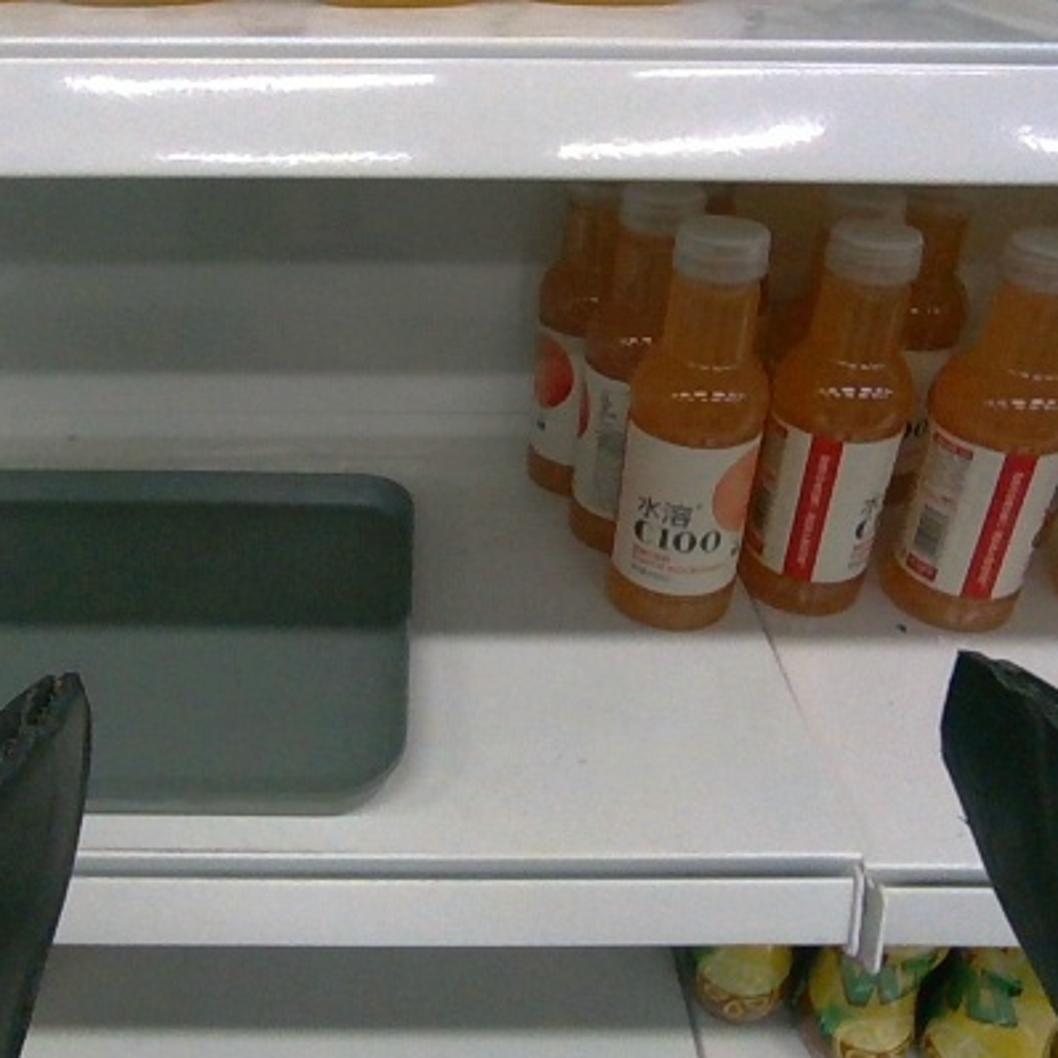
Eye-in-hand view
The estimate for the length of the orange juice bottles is 20 centimeters.
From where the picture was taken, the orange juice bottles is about 47 centimeters away.
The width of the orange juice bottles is 6 centimeters.
